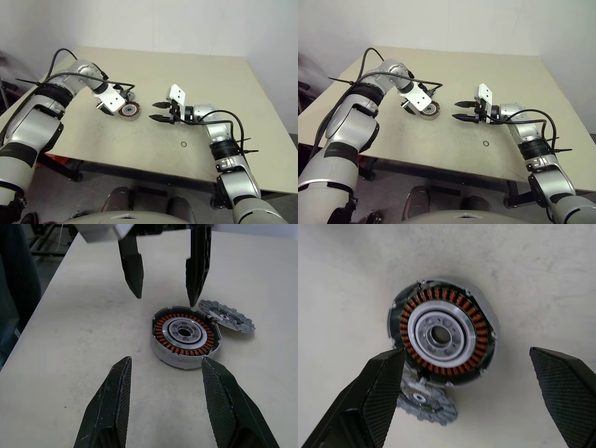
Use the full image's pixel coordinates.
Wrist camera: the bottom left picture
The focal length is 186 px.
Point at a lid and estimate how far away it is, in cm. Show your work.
Pixel: (228, 315)
Endpoints: (198, 304), (255, 328)
Size in the image = sqrt((255 - 198)^2 + (328 - 304)^2) = 62 px
Physical size: about 8.3 cm
Depth = focal length * physical size / size in the image = 186 * 8.3 / 62 = 24.9 cm
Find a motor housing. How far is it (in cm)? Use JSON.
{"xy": [187, 338], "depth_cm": 21.9}
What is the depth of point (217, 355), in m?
0.23
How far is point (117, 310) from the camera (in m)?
0.28
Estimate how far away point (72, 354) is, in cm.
21.5
